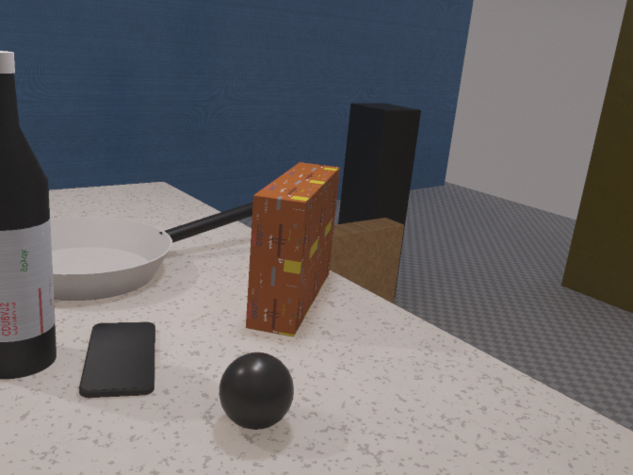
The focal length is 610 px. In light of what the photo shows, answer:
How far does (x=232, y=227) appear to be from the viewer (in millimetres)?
1096

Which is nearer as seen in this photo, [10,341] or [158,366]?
[10,341]

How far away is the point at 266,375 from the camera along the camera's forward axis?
516mm

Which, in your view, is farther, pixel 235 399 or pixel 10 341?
pixel 10 341

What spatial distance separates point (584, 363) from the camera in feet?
8.801

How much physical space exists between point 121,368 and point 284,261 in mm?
208

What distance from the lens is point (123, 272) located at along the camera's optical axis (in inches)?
29.61

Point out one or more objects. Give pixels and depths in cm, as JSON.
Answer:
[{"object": "phone", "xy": [120, 360], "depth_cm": 61.4}, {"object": "ball", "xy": [256, 390], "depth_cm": 50.9}, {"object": "pan", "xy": [117, 252], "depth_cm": 91.6}, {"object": "box", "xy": [290, 247], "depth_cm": 68.4}]

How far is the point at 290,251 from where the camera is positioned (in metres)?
0.685

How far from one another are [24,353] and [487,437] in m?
0.443

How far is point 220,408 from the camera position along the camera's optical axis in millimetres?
567

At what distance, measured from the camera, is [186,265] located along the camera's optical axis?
35.50 inches

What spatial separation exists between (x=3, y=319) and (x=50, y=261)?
67 mm

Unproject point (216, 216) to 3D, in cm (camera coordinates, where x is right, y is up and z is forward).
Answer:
(-15.7, 3.3, 94.7)

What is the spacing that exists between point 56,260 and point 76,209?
276 millimetres

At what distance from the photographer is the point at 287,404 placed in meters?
0.526

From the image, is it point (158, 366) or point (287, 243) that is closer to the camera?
point (158, 366)

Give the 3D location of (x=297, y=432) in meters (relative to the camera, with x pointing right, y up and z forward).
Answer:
(-0.017, -0.174, 0.544)
